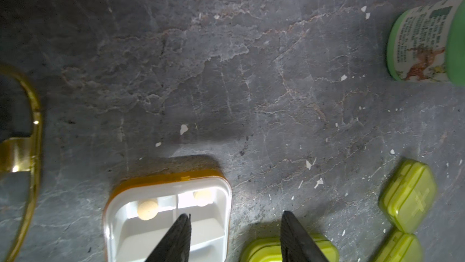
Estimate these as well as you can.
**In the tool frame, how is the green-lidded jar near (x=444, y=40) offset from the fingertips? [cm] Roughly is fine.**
Right 15 centimeters, up 8 centimeters, forward 8 centimeters.

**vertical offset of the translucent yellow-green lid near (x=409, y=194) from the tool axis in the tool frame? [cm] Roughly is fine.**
Down 7 centimeters.

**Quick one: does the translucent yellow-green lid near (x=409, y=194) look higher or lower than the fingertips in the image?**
Higher.

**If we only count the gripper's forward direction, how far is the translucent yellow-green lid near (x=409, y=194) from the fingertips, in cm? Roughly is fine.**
8 centimeters.

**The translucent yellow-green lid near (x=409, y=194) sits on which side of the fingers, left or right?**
Right.

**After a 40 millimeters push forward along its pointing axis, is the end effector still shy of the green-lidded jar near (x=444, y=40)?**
Yes.

